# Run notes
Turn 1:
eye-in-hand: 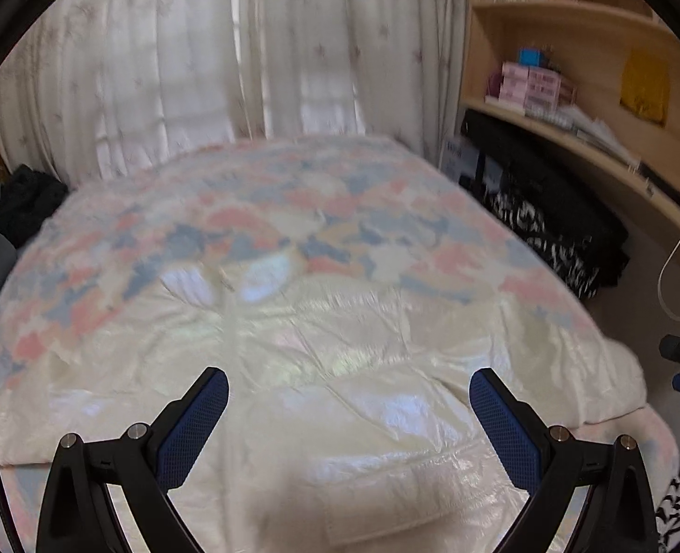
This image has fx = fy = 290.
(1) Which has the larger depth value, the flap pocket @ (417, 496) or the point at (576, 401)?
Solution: The point at (576, 401).
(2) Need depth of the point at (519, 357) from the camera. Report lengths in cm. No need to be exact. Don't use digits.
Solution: Twenty-eight centimetres.
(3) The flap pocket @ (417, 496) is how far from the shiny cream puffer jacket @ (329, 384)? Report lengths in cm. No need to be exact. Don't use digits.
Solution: Sixteen centimetres.
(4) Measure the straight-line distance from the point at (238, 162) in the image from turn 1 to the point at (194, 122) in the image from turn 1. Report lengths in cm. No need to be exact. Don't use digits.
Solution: Forty-three centimetres.
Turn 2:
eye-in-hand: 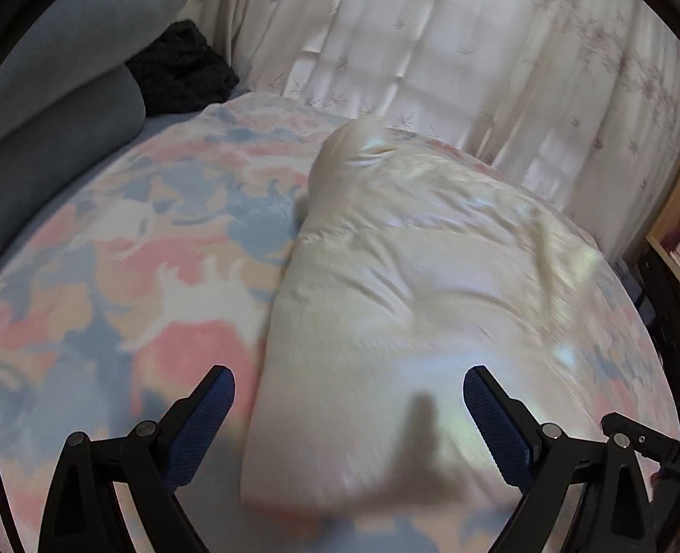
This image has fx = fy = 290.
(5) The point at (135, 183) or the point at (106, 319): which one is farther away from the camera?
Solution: The point at (135, 183).
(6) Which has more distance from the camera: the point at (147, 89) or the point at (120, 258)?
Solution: The point at (147, 89).
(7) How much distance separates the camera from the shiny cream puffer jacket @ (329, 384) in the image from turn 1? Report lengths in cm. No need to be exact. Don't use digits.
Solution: Thirty-one centimetres.
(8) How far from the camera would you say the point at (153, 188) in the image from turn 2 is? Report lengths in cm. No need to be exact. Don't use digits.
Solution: Thirty-three centimetres.
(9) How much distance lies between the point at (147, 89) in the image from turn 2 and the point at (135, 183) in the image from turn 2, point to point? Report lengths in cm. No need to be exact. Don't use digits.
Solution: Forty-six centimetres.
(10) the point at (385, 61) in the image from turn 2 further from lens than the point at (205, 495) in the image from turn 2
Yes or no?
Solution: Yes.
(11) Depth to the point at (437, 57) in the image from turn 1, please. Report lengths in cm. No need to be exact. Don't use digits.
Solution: Eighty-eight centimetres.
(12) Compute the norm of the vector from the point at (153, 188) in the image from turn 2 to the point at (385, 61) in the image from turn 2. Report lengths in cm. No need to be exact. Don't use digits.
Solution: Eighty-nine centimetres.
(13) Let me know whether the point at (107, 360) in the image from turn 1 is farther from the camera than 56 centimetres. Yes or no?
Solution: No.
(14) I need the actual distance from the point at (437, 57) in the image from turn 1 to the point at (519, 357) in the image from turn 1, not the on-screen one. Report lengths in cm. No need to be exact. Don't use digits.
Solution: One hundred eighteen centimetres.
